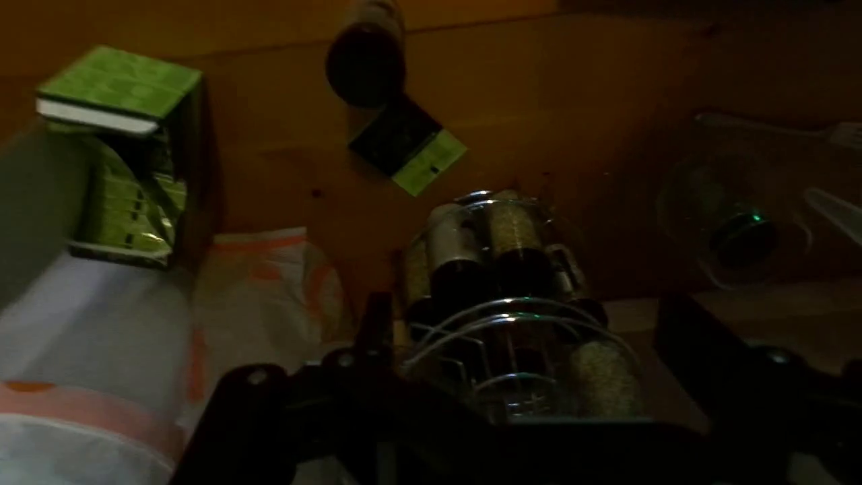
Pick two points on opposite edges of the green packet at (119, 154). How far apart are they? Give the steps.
Actual size ≈ 15.3 cm
Edges: (119, 50), (119, 262)
Apparent size = 262 - 50 = 212 px
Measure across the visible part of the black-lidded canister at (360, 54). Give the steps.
Actual size ≈ 4.1 cm
Edges: (328, 54), (403, 54)
Apparent size = 403 - 328 = 75 px
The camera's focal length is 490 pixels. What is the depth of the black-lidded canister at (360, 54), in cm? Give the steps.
Depth = focal length · actual size / apparent size = 490 · 4.1 / 75 = 26.8 cm
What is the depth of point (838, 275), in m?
0.527
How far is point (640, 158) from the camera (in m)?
0.426
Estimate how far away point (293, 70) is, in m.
0.367
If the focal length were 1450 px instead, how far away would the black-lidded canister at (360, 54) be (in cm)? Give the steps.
Depth = focal length · actual size / apparent size = 1450 · 4.1 / 75 = 79.3 cm
